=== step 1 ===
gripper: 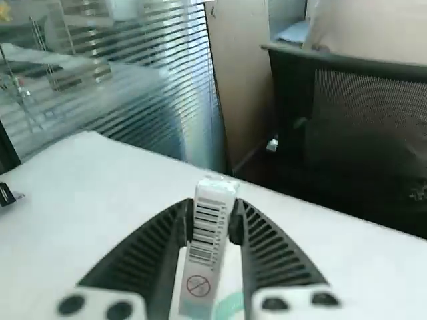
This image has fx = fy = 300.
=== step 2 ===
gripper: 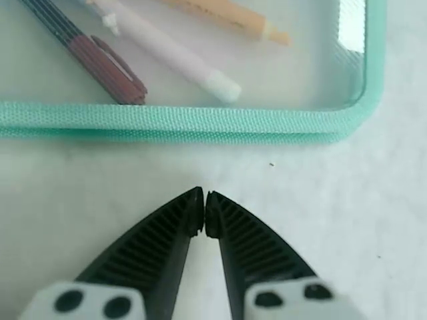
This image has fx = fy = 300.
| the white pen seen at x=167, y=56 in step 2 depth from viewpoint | 6.0 inches |
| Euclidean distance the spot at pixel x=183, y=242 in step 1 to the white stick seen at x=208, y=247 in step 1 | 1.1 inches |
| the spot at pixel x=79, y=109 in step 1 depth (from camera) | 30.0 inches |
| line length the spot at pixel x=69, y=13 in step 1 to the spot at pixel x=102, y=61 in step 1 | 5.2 inches |
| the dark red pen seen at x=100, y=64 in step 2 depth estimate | 5.8 inches |
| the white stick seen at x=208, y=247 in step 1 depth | 5.4 inches |
